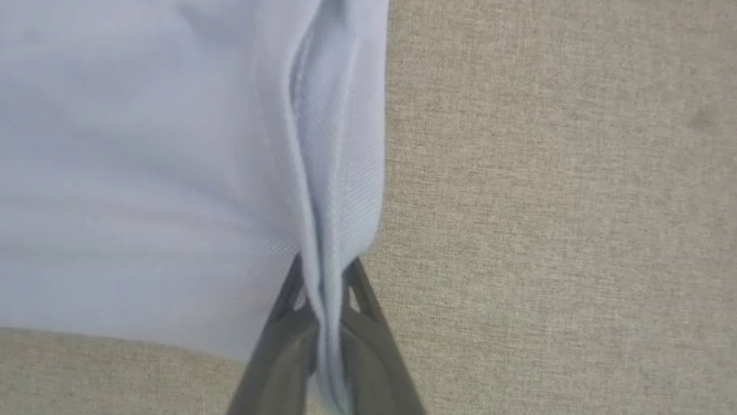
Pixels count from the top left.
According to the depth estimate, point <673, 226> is nineteen centimetres from the camera.
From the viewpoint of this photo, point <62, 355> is sixteen centimetres away.
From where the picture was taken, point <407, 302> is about seventeen centimetres away.
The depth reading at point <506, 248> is eighteen centimetres.
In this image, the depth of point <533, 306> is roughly eighteen centimetres.
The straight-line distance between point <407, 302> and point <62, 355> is fifteen centimetres.
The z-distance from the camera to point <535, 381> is eighteen centimetres.
